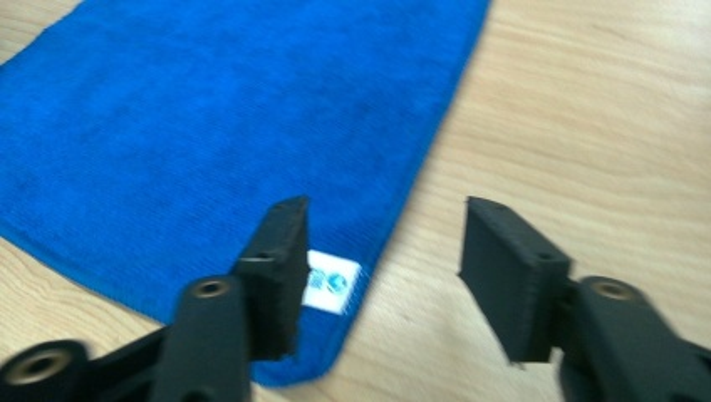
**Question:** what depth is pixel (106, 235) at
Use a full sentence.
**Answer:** In camera coordinates, pixel (106, 235) has a depth of 0.177m.

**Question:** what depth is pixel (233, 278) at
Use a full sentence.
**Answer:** In camera coordinates, pixel (233, 278) has a depth of 0.070m.

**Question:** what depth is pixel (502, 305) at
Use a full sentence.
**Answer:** In camera coordinates, pixel (502, 305) has a depth of 0.079m.

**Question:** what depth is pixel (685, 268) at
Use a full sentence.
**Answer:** In camera coordinates, pixel (685, 268) has a depth of 0.138m.

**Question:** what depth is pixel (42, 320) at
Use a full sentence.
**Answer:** In camera coordinates, pixel (42, 320) has a depth of 0.160m.

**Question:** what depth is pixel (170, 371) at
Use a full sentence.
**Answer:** In camera coordinates, pixel (170, 371) has a depth of 0.049m.

